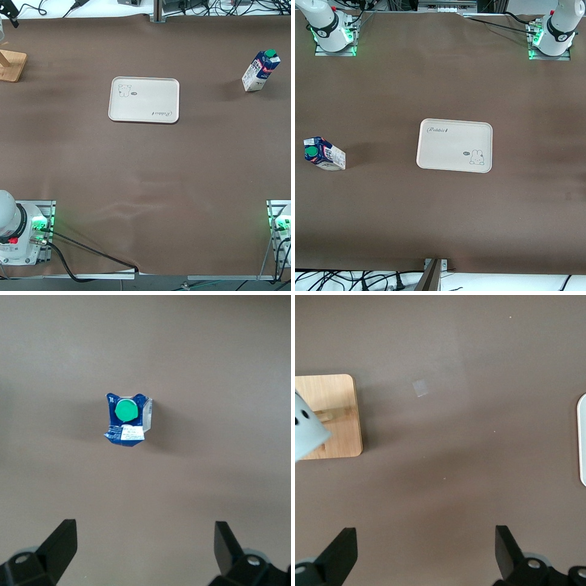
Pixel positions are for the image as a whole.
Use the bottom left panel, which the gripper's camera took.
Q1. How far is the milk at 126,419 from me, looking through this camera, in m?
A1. About 0.354 meters.

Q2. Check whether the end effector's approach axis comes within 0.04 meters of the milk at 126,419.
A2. Nope.

